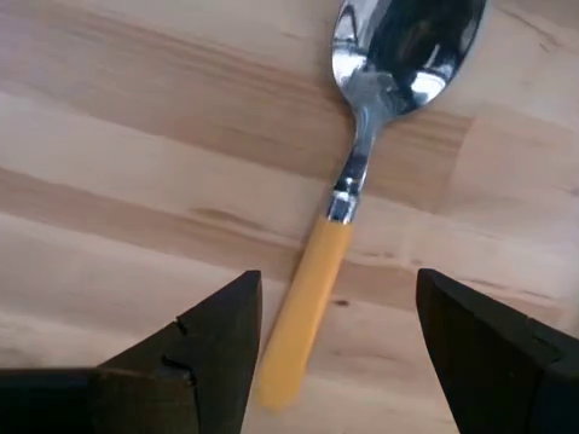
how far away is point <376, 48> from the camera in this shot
125 mm

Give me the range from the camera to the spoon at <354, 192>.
143 mm

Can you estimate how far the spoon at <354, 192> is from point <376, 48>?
49 mm

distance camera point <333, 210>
146 mm

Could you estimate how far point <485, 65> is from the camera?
130 mm

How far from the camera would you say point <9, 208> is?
149 mm

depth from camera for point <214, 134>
139 mm

